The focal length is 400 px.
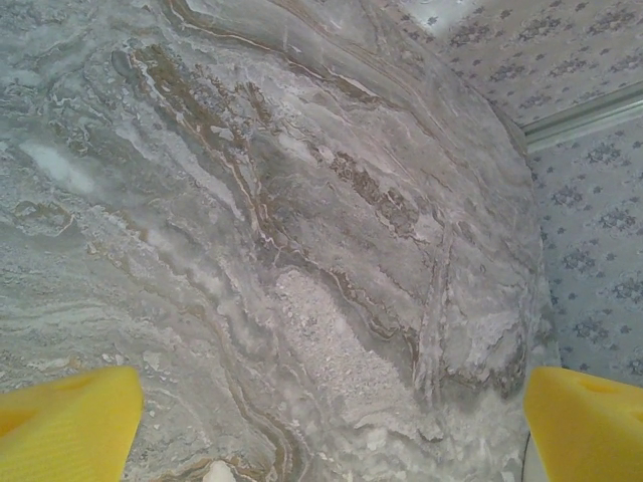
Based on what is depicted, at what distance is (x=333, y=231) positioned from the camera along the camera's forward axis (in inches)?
12.12

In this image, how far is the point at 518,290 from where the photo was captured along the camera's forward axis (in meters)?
0.542

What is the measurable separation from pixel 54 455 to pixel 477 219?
0.490 meters

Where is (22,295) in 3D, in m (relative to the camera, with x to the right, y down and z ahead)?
(-0.131, 0.023, 0.168)

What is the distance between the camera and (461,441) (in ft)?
1.236

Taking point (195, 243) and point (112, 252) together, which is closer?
point (112, 252)

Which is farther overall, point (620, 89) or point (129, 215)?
point (620, 89)

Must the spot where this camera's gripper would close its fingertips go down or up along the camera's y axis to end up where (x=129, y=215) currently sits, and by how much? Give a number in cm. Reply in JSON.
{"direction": "up", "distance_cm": 4.9}

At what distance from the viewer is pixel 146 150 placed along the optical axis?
217 millimetres

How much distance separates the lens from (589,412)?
7.1 centimetres

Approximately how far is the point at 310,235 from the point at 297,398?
11.2 cm

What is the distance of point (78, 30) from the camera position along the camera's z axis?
8.01 inches

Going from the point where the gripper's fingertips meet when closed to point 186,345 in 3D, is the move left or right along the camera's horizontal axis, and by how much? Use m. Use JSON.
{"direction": "left", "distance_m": 0.077}

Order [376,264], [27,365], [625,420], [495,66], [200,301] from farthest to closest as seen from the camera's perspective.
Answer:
[495,66] > [376,264] > [200,301] > [27,365] > [625,420]

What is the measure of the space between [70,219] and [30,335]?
5.4 centimetres

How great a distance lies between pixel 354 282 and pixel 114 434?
24.0cm

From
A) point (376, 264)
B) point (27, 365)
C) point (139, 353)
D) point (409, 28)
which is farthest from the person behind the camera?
point (409, 28)

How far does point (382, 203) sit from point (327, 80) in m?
0.117

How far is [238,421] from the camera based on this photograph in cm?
22.5

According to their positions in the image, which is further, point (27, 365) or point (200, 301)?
point (200, 301)

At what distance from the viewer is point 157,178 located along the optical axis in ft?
0.716

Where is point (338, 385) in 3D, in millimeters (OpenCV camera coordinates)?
(8, 103, 282)

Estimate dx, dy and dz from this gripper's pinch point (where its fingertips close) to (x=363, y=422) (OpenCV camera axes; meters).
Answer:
(0.026, 0.100, 0.200)

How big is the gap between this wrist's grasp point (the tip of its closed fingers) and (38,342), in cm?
14.7

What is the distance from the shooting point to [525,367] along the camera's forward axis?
0.510 m

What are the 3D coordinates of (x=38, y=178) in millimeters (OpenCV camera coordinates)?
(-132, -29, 179)

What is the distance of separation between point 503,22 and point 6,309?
1.840ft
